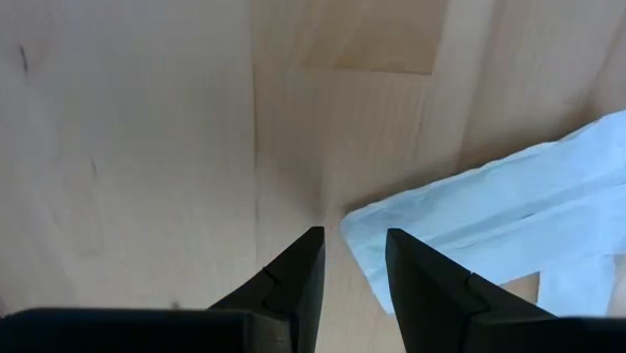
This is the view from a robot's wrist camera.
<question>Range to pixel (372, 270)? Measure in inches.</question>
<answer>4.8</answer>
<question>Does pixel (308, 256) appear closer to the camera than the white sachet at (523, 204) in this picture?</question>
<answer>Yes</answer>
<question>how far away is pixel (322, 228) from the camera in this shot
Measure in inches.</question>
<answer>4.1</answer>
